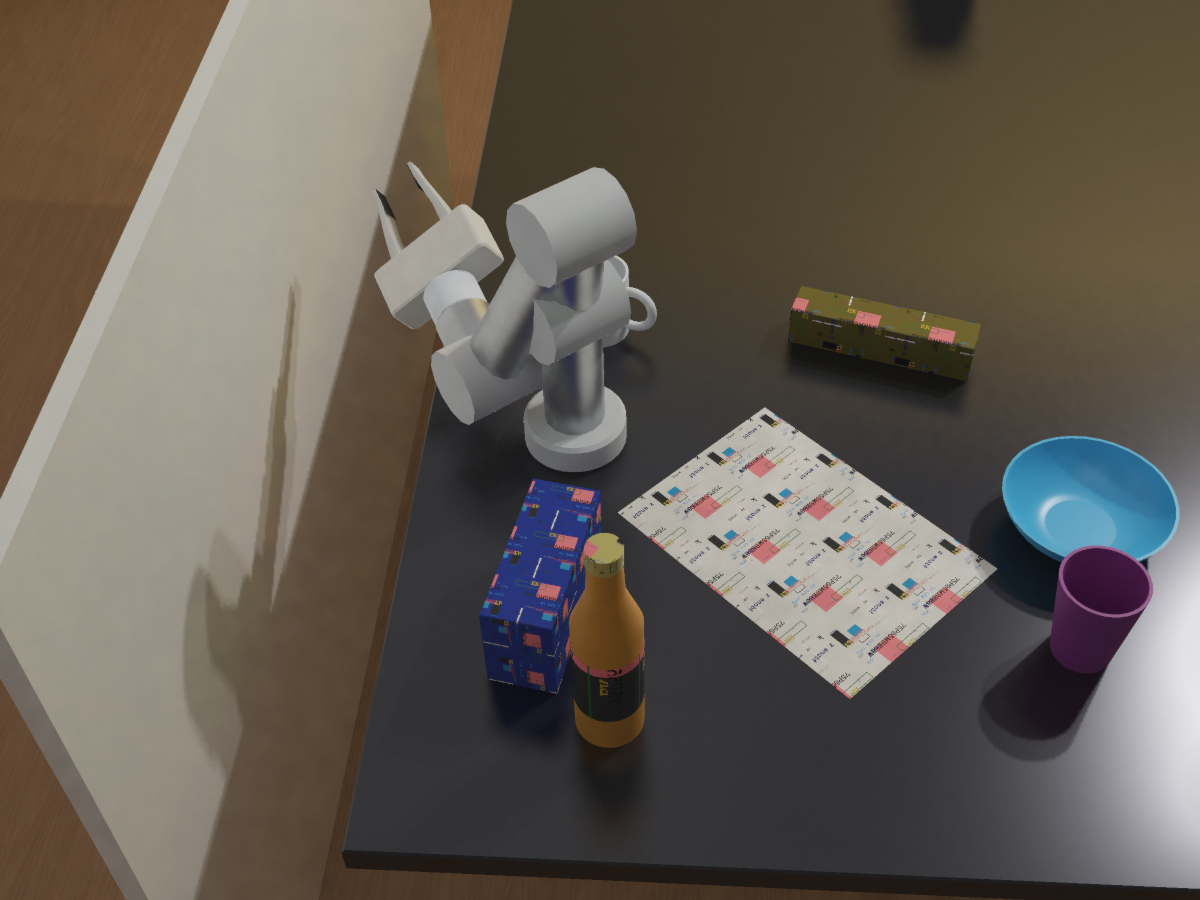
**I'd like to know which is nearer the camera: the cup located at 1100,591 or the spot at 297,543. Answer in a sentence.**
Measured from the camera, the closer of the cup located at 1100,591 and the spot at 297,543 is the cup located at 1100,591.

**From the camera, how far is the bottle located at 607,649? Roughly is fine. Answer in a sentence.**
Looking through the camera, the bottle located at 607,649 is about 4ft away.

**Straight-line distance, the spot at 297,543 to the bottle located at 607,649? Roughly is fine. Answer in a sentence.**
Measured in 3D, the distance from the spot at 297,543 to the bottle located at 607,649 is 2ft.

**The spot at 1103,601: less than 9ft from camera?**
yes

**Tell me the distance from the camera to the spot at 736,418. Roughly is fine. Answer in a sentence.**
Measured from the camera, the spot at 736,418 is 5ft away.

